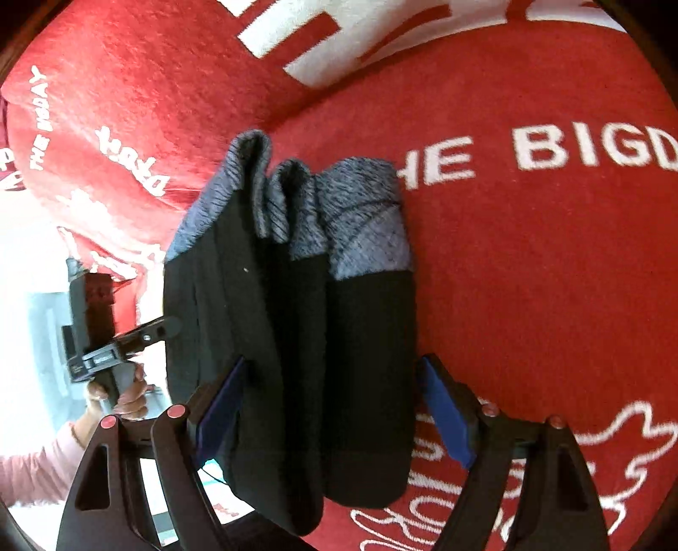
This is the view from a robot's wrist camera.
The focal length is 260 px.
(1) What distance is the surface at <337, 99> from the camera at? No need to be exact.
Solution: 0.17 meters.
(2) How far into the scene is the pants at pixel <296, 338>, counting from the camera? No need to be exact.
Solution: 0.10 meters.
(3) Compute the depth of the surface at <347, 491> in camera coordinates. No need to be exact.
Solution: 0.09 meters.
